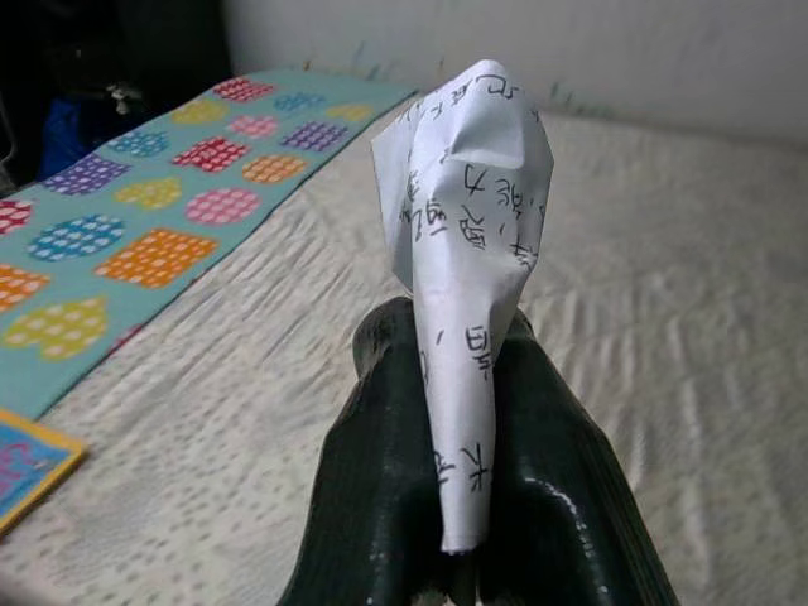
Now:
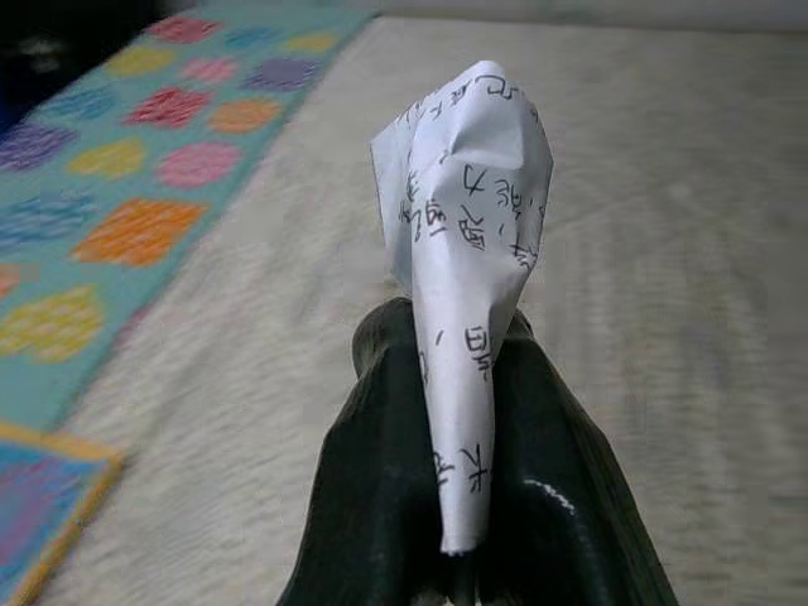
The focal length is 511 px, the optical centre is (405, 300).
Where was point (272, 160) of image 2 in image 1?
[287, 210]
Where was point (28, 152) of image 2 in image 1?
[84, 179]
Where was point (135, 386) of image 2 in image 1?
[115, 391]
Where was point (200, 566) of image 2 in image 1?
[124, 558]
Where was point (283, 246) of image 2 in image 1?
[276, 286]
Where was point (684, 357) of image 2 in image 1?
[621, 437]
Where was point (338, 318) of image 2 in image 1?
[307, 356]
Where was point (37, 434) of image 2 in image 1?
[20, 420]
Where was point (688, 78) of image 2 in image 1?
[691, 179]
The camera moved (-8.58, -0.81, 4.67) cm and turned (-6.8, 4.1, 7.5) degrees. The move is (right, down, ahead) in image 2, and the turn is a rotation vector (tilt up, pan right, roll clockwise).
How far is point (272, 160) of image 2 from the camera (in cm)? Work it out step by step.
Same point in image 1: (287, 210)
Lens distortion: small
Corrected for the turn = (287, 210) rotated by (6.8, -4.1, -7.5) degrees = (229, 163)
Disparity in x = 229 - 272 = -43 px
Pixels from centre = 229 - 405 = -176 px
Depth = (focal length * move right - pixels from centre * move ahead) / disparity = (511 * (-8.58) - (-176) * 4.67) / (-43) = (-4384.38 - (-821.92)) / (-43) = -3562.46 / (-43) = 82.8 cm
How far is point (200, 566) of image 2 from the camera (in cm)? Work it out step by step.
Same point in image 1: (124, 558)
Lens distortion: small
Corrected for the turn = (124, 558) rotated by (6.8, -4.1, -7.5) degrees = (124, 530)
Disparity in x = 124 - 200 = -76 px
Pixels from centre = 124 - 405 = -281 px
Depth = (focal length * move right - pixels from centre * move ahead) / disparity = (511 * (-8.58) - (-281) * 4.67) / (-76) = (-4384.38 - (-1312.27)) / (-76) = -3072.11 / (-76) = 40.4 cm
